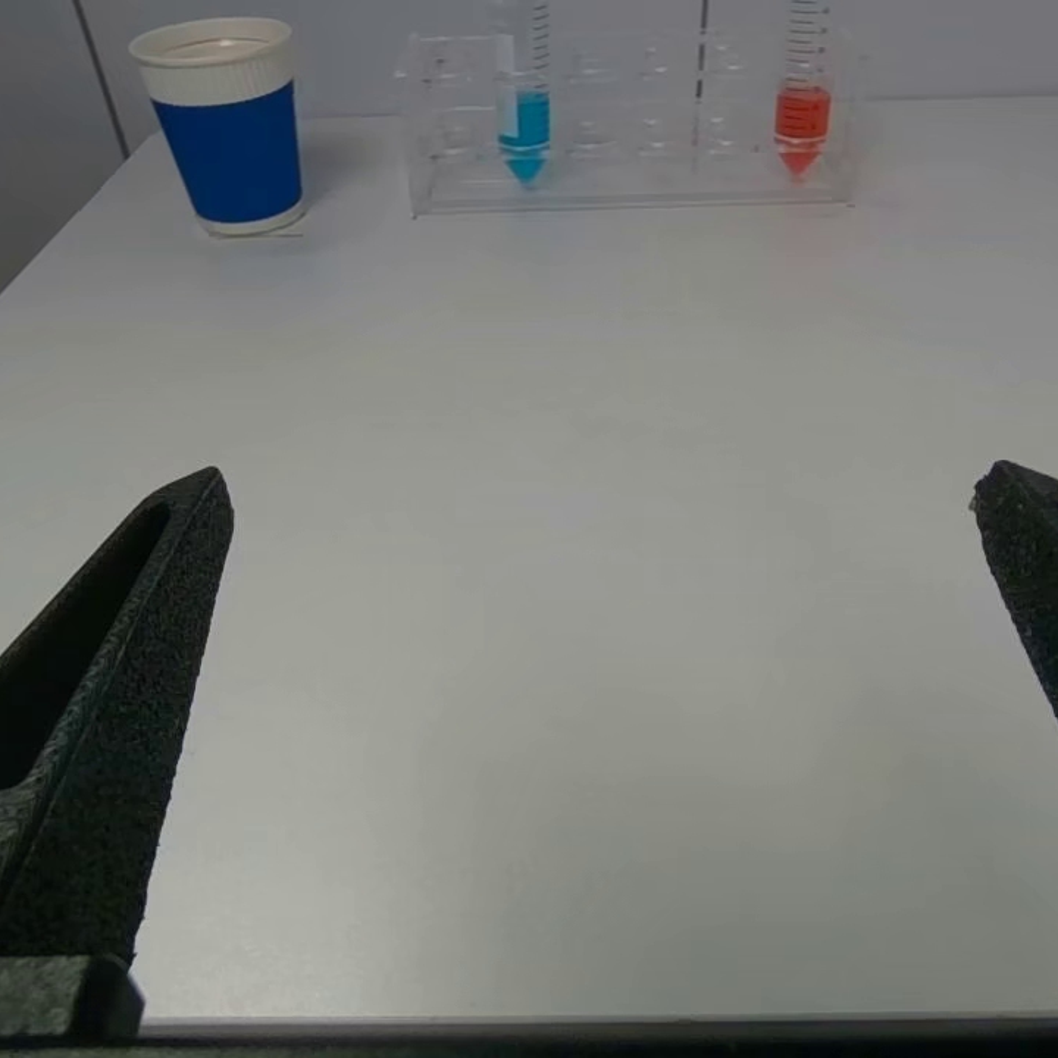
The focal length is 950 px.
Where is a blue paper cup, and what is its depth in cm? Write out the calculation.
Location: (219, 60)
Edge pixels: (164, 132), (294, 122)
Size in the image = √((294 − 164)² + (132 − 122)²) = 130 px
Actual size ≈ 6.5 cm
Depth = focal length × actual size / size in the image = 950 × 6.5 / 130 = 47.5 cm
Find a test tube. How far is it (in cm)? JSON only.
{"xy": [814, 100], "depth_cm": 49.4}
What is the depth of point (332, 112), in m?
0.660
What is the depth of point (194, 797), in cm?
25.6
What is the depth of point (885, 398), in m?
0.381
